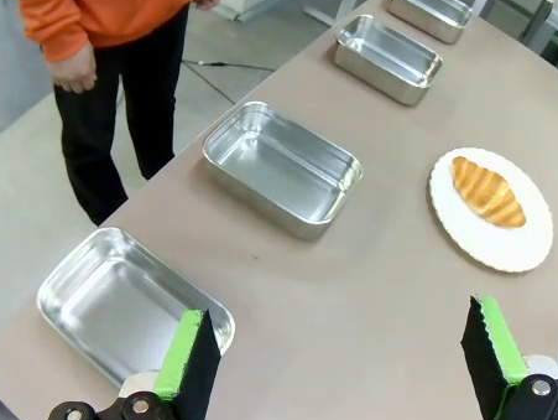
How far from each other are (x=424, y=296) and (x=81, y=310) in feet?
1.331

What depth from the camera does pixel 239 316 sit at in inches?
19.12

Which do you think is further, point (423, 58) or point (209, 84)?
point (209, 84)

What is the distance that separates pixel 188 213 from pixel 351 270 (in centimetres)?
21.1

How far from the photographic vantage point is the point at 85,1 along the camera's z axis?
2.155 feet

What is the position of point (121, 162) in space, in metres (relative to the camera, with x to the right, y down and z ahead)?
(-0.598, -0.175, 1.631)

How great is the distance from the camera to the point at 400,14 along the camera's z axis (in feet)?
2.862

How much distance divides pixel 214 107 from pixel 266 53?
0.460m

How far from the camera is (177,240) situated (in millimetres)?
518

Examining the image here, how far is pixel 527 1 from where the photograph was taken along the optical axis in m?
2.799

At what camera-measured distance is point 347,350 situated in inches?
19.15

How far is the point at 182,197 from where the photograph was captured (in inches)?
21.64

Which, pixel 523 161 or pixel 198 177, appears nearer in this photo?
pixel 198 177

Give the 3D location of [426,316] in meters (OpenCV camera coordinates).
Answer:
(0.181, 0.133, 0.525)

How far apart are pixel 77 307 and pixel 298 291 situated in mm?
249

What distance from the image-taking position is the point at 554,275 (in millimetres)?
595

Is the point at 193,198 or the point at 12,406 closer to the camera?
the point at 12,406

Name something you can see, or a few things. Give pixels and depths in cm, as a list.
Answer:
- bread [489, 193]: 60.6 cm
- end container [128, 307]: 45.2 cm
